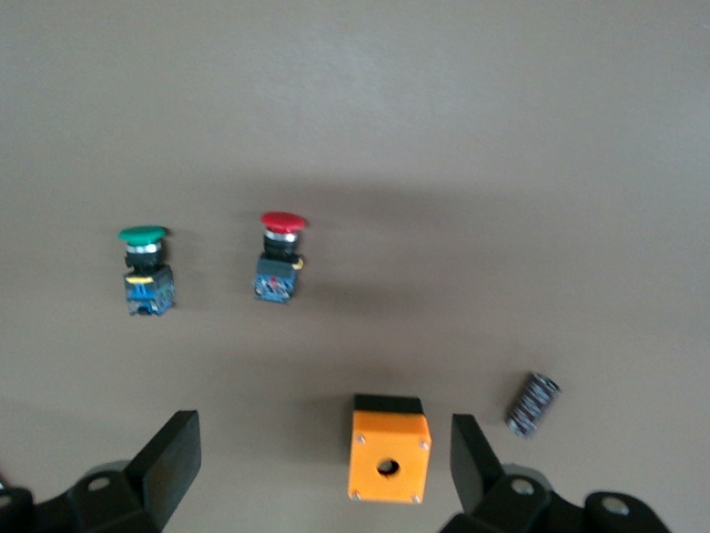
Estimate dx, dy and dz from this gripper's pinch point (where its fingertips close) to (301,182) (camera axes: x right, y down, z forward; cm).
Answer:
(-4.0, -13.7, 22.3)

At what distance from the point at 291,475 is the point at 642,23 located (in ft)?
1.819

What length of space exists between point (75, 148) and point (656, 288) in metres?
0.559

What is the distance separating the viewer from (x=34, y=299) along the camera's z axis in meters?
0.423

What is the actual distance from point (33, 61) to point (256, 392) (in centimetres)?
36.0

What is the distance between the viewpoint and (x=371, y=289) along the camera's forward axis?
41.9cm

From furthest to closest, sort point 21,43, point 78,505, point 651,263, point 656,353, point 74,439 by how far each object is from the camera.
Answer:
point 74,439, point 656,353, point 651,263, point 21,43, point 78,505

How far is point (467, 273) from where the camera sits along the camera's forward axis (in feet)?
1.357

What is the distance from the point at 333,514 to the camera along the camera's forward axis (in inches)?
20.08

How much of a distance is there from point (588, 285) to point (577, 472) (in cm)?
23.1

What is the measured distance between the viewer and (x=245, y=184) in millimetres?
388

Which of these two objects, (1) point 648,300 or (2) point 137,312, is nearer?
(2) point 137,312

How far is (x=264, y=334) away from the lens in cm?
43.5

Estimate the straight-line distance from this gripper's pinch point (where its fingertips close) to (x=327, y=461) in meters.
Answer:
0.359

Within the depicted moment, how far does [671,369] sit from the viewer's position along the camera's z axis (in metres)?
0.446

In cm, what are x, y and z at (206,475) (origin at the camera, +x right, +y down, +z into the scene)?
(-17.4, 24.0, 49.2)

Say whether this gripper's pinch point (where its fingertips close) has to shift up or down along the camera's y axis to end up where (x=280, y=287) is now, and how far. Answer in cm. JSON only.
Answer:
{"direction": "up", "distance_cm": 4.3}

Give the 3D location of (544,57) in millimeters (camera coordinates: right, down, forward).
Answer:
(155, -175, 353)

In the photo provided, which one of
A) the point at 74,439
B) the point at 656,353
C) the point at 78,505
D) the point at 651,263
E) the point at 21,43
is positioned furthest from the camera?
the point at 74,439

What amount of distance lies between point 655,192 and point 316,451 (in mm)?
430

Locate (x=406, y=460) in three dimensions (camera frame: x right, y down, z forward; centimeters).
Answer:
(4.6, 18.1, 40.4)

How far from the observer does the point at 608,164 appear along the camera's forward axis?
0.381m

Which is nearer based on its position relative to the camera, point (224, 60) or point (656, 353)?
point (224, 60)

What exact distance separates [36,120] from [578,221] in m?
0.493

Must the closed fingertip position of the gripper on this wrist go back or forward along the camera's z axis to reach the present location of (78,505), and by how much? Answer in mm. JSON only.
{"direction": "back", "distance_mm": 65}

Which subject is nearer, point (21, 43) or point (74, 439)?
point (21, 43)

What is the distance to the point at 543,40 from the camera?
1.147 feet
